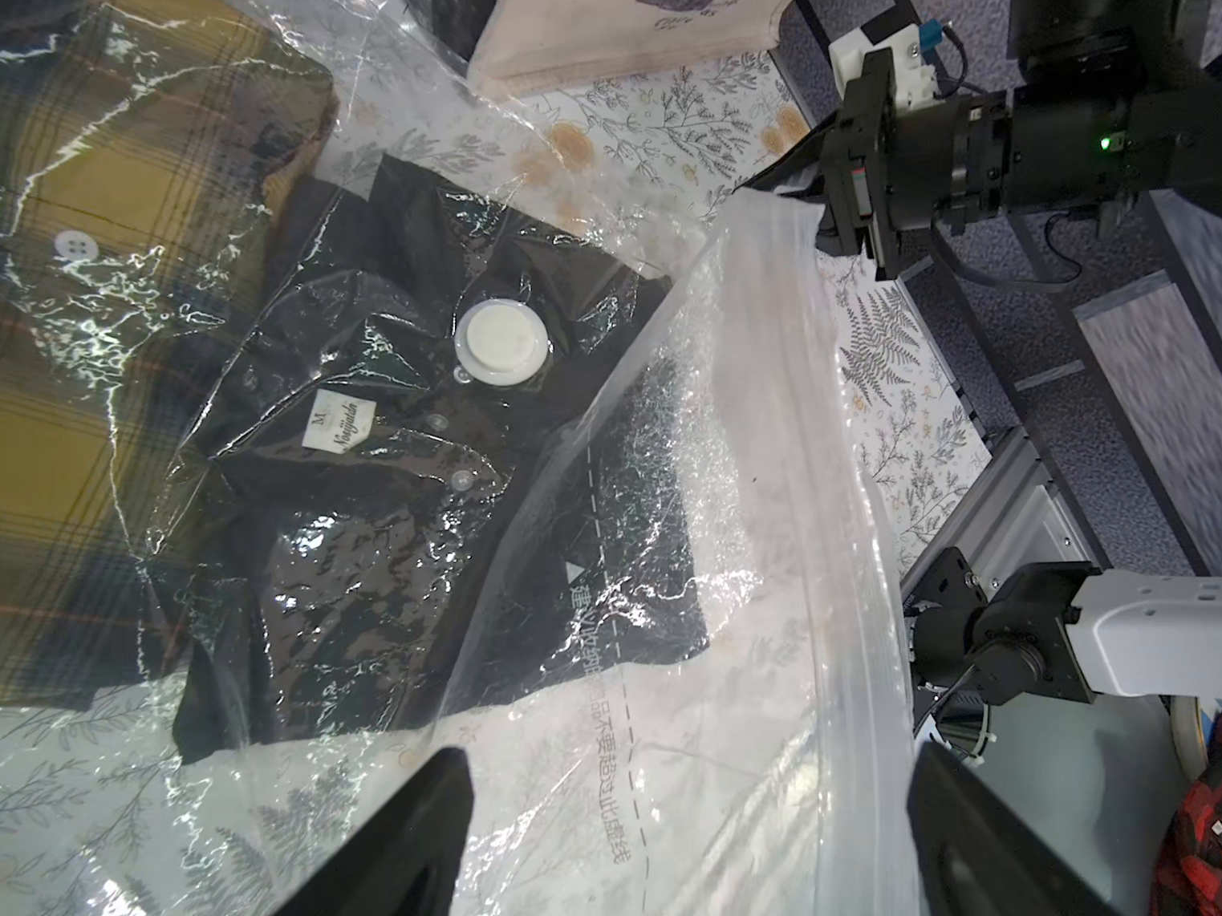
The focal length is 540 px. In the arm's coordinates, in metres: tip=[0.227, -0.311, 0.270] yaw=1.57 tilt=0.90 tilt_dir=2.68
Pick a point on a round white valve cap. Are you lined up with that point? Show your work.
Round white valve cap: pixel (500, 334)
Where the gripper would land if lowered vertically: (463, 685)
Offset right in the picture ≈ -0.004 m
Offset up in the picture ≈ 0.192 m
Picture right, in the arm's axes = (cos(yaw), sin(yaw)) = (cos(1.57), sin(1.57)) = (0.001, 1.000)
Picture up, in the arm's axes = (-sin(yaw), cos(yaw)) = (-1.000, 0.001)
Move = offset right × picture right + offset up × picture up = -0.004 × (0.001, 1.000) + 0.192 × (-1.000, 0.001) = (-0.192, -0.004) m
New position = tip + move = (0.227, -0.311) + (-0.192, -0.004) = (0.035, -0.315) m
Distance to move = √((-0.192)² + (-0.004)²) = 0.192 m
Lined up (within 0.02 m)? 0.192 ≥ 0.02, so no
